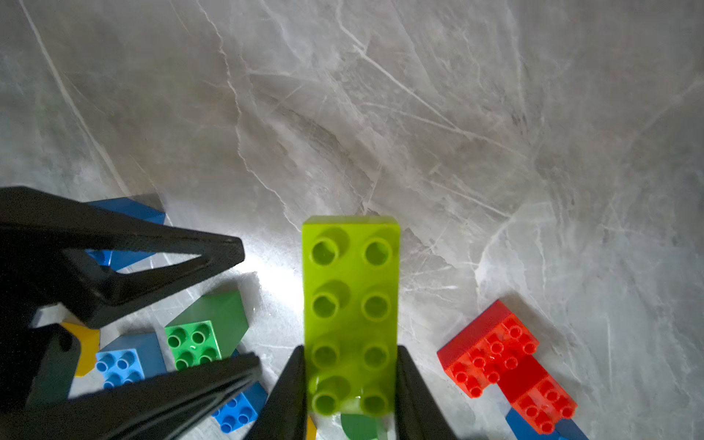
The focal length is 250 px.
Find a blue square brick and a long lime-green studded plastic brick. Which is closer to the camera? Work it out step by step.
Blue square brick: pixel (130, 359), depth ≈ 18.2 cm
Long lime-green studded plastic brick: pixel (350, 246), depth ≈ 7.8 cm
Comparison: 7.8 < 18.2
Answer: long lime-green studded plastic brick
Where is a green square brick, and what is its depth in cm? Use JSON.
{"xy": [206, 332], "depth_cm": 15.6}
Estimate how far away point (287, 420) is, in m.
0.065
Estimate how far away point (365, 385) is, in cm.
8.2
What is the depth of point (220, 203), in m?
0.181
